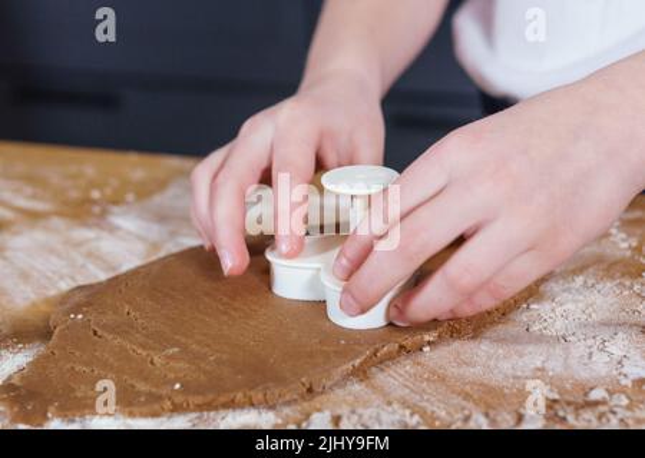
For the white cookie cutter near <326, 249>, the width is 0.065 m.
